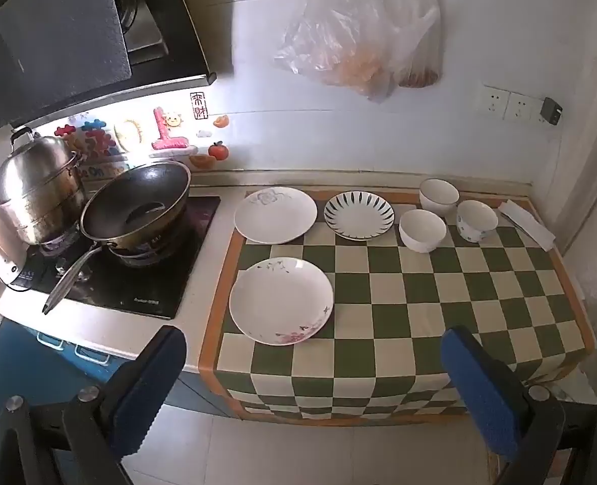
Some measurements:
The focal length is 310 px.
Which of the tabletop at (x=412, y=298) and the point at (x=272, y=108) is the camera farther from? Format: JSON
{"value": "point at (x=272, y=108)"}
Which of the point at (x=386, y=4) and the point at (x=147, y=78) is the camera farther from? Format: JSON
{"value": "point at (x=147, y=78)"}
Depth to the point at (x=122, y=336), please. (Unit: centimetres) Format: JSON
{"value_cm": 56.6}
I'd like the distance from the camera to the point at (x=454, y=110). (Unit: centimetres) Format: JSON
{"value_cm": 65.4}
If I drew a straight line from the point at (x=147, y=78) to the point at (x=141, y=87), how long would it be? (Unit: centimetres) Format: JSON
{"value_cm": 2.7}
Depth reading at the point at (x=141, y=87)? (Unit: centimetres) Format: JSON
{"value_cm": 58.7}
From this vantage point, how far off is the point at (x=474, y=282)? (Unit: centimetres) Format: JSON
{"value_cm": 60.7}
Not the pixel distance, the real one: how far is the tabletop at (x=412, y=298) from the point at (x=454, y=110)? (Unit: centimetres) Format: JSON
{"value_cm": 47.2}
